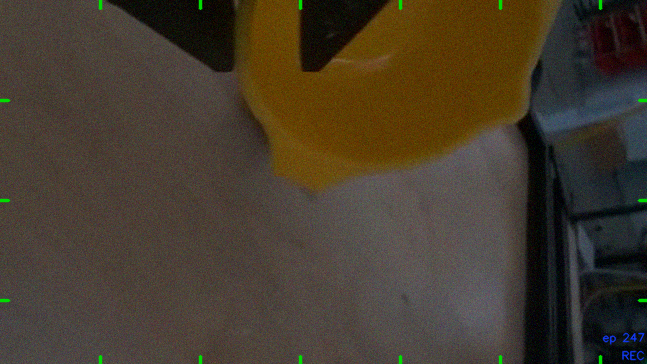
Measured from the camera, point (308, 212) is twenty-four centimetres away.
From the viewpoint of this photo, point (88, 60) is sixteen centimetres away.
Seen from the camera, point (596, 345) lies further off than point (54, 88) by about four hundred thirty-five centimetres.
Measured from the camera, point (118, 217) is sixteen centimetres away.
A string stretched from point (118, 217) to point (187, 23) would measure nine centimetres.
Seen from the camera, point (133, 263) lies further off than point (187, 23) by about eight centimetres.
